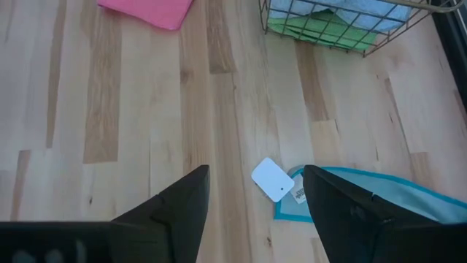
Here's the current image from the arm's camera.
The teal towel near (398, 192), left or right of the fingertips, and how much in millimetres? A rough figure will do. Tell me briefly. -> About 194 mm to the right.
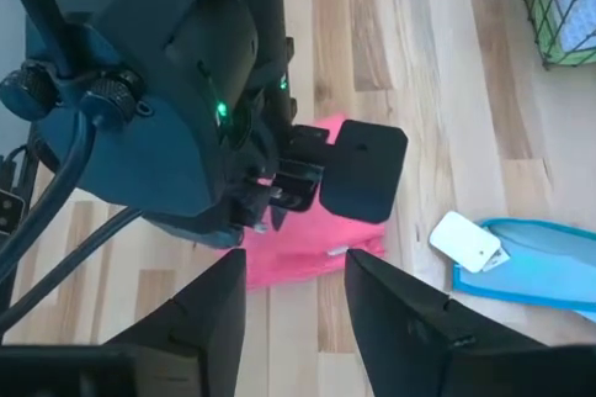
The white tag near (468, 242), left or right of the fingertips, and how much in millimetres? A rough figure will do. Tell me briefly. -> About 171 mm to the right.
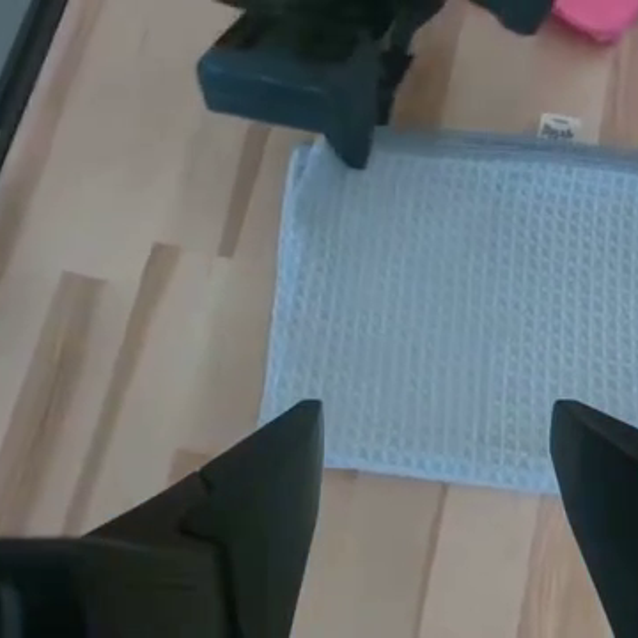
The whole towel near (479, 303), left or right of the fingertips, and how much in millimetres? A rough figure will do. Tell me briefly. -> About 38 mm to the right.
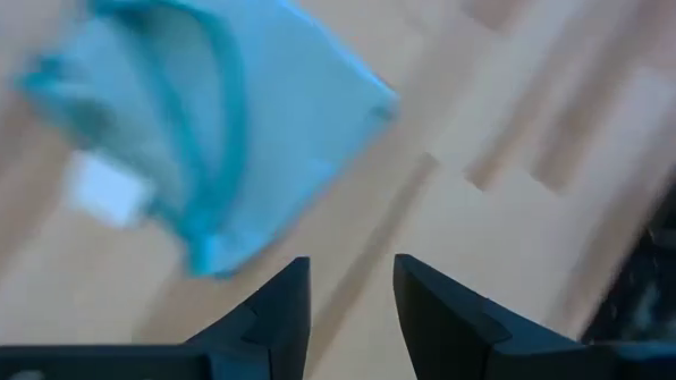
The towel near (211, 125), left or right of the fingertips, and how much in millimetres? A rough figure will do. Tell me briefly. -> About 82 mm to the left.
